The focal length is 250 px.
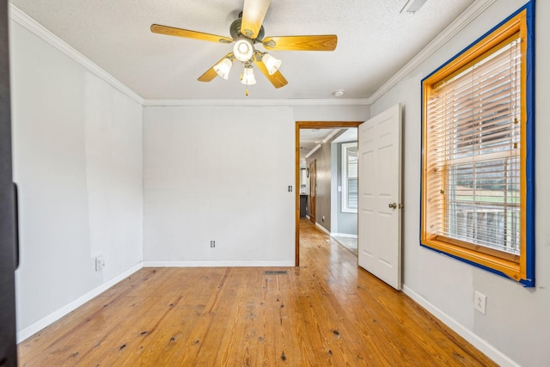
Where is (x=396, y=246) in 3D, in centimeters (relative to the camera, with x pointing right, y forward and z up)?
(130, 262, -67)

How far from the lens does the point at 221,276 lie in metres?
3.07

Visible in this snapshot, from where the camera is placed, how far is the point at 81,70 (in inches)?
92.9

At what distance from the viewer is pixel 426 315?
2.14 metres

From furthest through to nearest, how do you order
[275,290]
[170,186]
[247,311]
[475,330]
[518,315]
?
[170,186] → [275,290] → [247,311] → [475,330] → [518,315]

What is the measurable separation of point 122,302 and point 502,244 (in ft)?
10.4

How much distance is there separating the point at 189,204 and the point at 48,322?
1.80 metres

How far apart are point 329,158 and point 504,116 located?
14.3 feet

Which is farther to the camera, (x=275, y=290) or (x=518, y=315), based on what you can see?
(x=275, y=290)

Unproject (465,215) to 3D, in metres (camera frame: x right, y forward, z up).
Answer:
(1.49, 1.93, -0.25)

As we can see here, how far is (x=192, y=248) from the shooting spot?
345 centimetres

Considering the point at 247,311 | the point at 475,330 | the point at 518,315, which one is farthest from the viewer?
the point at 247,311

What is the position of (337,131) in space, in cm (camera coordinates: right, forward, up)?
(129, 509, 107)

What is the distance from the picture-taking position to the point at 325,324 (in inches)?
78.7

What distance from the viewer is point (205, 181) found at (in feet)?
11.4

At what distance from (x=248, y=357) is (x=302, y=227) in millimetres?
5340

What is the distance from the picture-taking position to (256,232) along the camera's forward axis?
136 inches

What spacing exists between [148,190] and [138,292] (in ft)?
4.59

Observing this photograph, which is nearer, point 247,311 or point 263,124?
point 247,311

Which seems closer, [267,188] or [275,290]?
[275,290]

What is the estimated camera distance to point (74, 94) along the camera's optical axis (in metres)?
2.28

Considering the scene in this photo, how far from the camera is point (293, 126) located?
11.4 ft

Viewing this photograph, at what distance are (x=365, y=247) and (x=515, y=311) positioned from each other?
1821 mm
